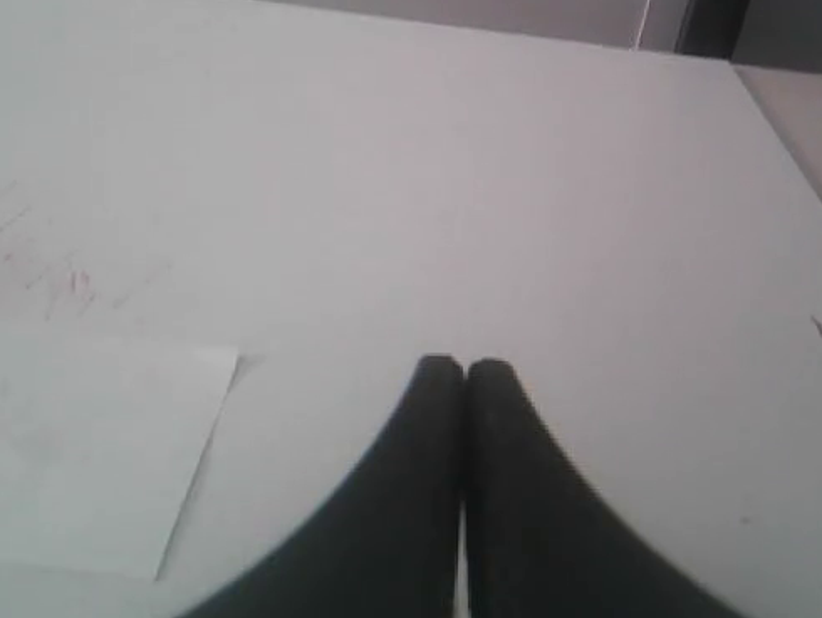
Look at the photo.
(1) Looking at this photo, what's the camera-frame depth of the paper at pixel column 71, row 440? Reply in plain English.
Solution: The paper at pixel column 71, row 440 has a depth from the camera of 32.1 cm.
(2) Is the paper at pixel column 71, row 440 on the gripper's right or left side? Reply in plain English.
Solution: With respect to the fingers, the paper at pixel column 71, row 440 is located on the left.
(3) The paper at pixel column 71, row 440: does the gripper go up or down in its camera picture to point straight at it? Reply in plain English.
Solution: To face the paper at pixel column 71, row 440 head-on, the arm should shift in its camera frame down.
